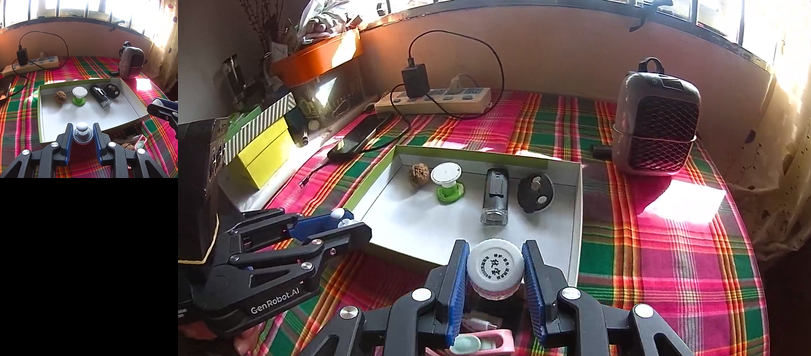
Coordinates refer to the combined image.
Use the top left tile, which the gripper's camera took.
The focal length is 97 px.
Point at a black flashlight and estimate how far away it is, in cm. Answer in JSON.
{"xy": [100, 96], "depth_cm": 23.3}
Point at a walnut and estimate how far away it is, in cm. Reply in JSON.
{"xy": [60, 96], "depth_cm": 21.5}
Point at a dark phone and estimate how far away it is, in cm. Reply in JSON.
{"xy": [2, 90], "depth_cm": 22.8}
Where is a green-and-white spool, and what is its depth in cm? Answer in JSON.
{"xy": [79, 96], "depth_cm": 21.0}
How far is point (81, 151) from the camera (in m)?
0.16
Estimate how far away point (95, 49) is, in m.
0.48
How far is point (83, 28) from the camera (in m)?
0.38
